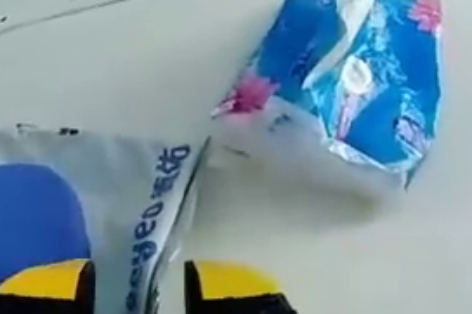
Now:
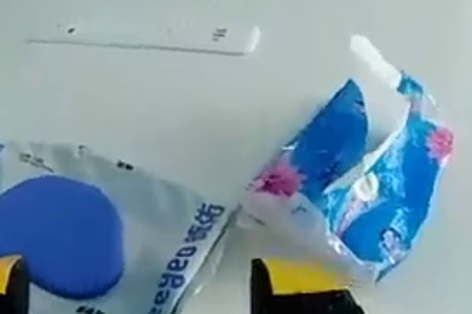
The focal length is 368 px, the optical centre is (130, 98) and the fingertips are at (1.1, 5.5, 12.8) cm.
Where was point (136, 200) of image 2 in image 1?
[89, 167]
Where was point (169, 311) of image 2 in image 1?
[145, 292]
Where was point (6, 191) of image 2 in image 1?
out of view
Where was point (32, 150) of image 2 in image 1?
out of view
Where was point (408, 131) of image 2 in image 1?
[385, 8]
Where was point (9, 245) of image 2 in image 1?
out of view
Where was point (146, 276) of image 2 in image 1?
[116, 254]
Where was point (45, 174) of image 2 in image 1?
out of view
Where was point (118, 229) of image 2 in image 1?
[75, 206]
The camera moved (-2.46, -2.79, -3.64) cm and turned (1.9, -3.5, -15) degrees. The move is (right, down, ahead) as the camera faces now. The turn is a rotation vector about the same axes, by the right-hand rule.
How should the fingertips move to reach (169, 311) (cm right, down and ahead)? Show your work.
In image 1: (145, 292)
Lens distortion: too large to triangulate
Depth by eye ≈ 16.9 cm
Right of the camera ≈ 2.0 cm
Down from the camera ≈ 11.2 cm
From the fingertips = (right, down, depth) - fingertips = (2.0, 11.2, 16.9) - (1.1, 5.5, 12.8) = (0.9, 5.7, 4.1) cm
Is that point where the fingertips would close? no
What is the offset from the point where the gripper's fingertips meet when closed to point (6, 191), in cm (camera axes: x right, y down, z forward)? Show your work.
In image 1: out of view, so can't triangulate
Depth by eye ≈ 25.7 cm
Right of the camera ≈ -9.3 cm
Down from the camera ≈ 7.0 cm
From the fingertips = (right, down, depth) - fingertips = (-9.3, 7.0, 25.7) - (1.1, 5.5, 12.8) = (-10.4, 1.5, 12.9) cm
Is that point where the fingertips would close? no
